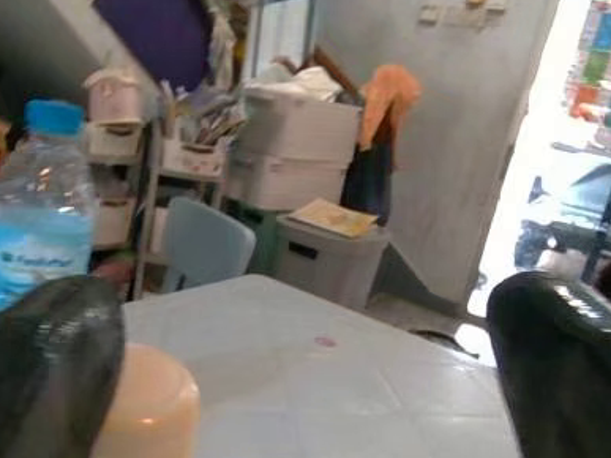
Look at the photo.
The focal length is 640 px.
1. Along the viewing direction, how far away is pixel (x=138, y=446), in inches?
4.1 in from the camera.
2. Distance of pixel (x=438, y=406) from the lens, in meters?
Roughly 0.584 m from the viewpoint.
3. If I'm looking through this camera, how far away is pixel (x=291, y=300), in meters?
Roughly 0.808 m from the viewpoint.
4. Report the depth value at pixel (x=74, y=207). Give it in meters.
The camera is 0.345 m from pixel (x=74, y=207).
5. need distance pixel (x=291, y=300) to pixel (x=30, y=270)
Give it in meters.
0.492 m
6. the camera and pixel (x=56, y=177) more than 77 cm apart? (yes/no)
no
